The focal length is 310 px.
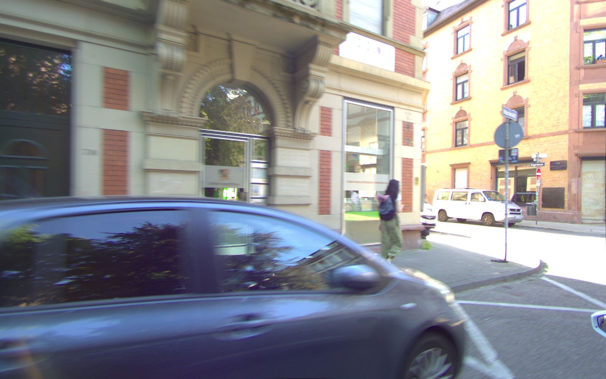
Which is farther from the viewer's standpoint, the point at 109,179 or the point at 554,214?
the point at 554,214

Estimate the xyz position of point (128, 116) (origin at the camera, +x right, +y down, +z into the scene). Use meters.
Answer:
(-2.78, -1.15, 4.89)

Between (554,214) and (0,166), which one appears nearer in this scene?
(0,166)

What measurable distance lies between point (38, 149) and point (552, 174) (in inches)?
857

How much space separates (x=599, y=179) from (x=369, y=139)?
13663 millimetres

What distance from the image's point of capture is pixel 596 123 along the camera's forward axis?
1646 cm

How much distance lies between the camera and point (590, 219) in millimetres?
16512

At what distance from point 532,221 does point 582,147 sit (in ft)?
15.0

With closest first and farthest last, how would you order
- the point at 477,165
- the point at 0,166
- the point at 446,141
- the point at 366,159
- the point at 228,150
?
the point at 0,166 < the point at 228,150 < the point at 366,159 < the point at 477,165 < the point at 446,141

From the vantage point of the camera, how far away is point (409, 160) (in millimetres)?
8173

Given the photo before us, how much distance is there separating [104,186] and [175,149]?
1167mm

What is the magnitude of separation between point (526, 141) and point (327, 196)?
17.3m

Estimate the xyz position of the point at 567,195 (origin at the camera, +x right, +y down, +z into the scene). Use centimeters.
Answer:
(1409, 22, 1668)

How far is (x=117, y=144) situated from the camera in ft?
15.9

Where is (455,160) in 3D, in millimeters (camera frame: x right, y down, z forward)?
(11111, -2246, 23034)

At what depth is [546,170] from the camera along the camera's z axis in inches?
693

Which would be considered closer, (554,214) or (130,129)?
(130,129)

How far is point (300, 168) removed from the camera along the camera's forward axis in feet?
20.9

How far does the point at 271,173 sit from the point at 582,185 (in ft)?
61.4

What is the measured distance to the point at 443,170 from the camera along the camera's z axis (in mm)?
23935

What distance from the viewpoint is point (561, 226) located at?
1498cm

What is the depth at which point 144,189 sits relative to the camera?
16.4 ft

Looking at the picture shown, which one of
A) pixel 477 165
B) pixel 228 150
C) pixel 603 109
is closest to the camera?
pixel 228 150
